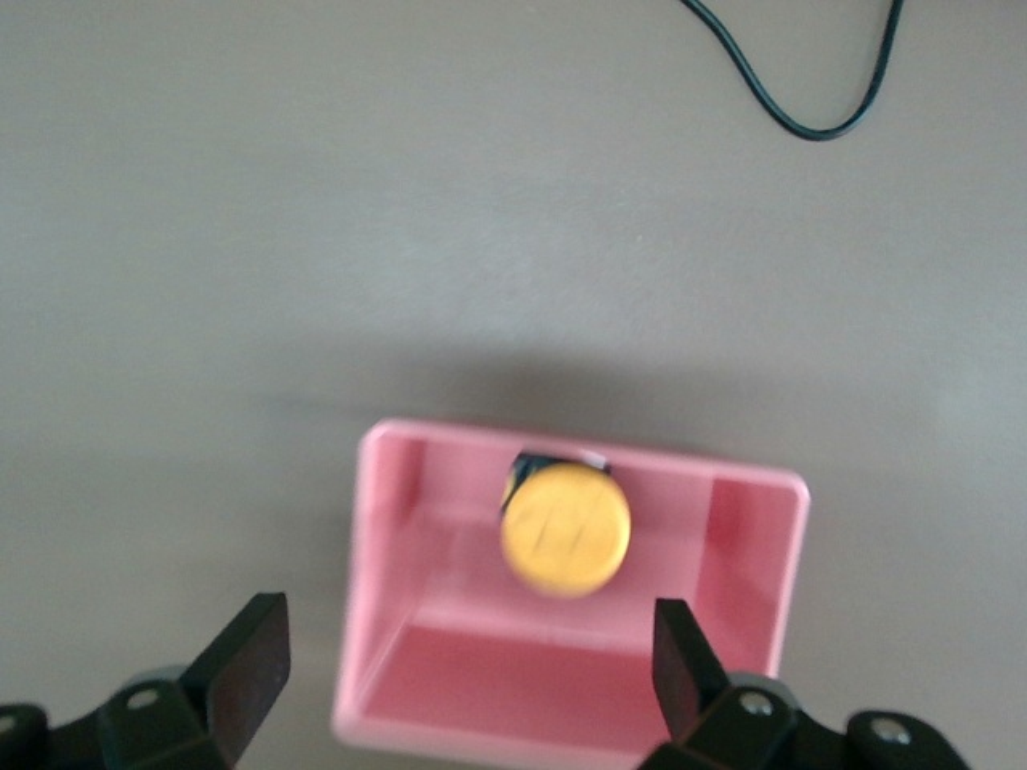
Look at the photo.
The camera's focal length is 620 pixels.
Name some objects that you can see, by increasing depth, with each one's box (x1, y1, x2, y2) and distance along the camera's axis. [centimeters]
- yellow lidded container: [501, 456, 631, 598], 19.7 cm
- pink plastic bin: [332, 420, 809, 770], 26.6 cm

